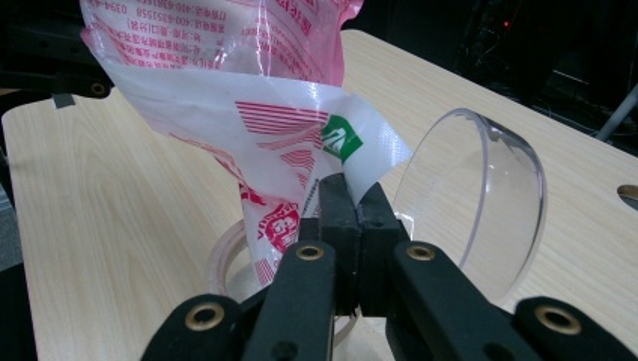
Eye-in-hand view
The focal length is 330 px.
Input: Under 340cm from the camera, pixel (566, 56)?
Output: yes
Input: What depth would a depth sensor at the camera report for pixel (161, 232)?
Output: ~28.3cm
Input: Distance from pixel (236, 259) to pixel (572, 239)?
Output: ~30.5cm
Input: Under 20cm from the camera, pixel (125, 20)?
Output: yes
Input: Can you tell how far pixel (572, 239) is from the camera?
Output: ~30.0cm
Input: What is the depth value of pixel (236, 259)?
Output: ~18.3cm
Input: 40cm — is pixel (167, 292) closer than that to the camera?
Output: yes
